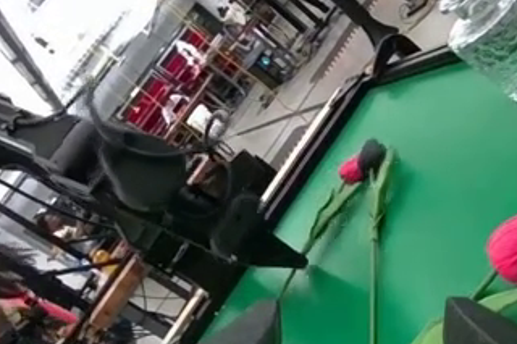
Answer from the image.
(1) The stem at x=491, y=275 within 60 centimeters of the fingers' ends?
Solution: yes
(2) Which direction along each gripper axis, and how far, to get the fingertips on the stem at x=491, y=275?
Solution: right by 10.1 centimeters, then down by 9.0 centimeters, then forward by 21.3 centimeters
